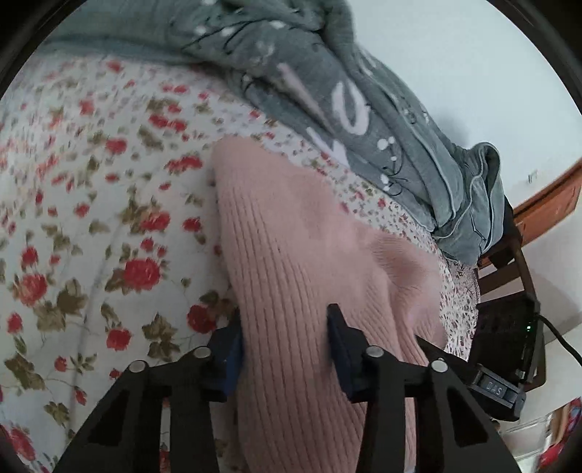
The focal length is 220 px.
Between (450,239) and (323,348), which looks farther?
(450,239)

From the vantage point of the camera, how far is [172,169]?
15.3 centimetres

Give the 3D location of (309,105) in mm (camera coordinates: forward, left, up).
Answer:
(270, -32, 210)

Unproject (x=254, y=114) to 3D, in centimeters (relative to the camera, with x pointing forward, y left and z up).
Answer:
(25.9, 4.4, 18.6)

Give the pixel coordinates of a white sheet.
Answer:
(91, 226)

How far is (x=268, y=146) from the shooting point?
0.818 feet

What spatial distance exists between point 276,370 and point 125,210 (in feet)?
0.423

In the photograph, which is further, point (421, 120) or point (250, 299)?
point (421, 120)

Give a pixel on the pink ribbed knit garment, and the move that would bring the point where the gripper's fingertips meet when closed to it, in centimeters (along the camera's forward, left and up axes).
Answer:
(291, 255), offset (-1.4, -0.2, 3.3)

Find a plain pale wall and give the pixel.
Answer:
(455, 66)

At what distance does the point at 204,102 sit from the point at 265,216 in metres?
0.205

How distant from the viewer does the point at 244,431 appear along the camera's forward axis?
0.255ft

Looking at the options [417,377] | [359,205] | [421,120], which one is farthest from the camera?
[421,120]

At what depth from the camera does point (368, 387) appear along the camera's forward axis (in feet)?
0.208

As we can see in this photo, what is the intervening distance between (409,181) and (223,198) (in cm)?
41.9

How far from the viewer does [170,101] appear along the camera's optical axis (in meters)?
0.182

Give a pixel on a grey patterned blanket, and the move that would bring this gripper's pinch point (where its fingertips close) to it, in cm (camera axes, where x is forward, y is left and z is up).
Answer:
(327, 84), offset (10.7, -5.5, 26.3)

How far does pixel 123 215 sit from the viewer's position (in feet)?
0.369

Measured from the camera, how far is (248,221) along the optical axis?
0.118 metres

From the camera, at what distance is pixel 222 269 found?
0.143 meters

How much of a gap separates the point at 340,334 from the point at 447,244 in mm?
639
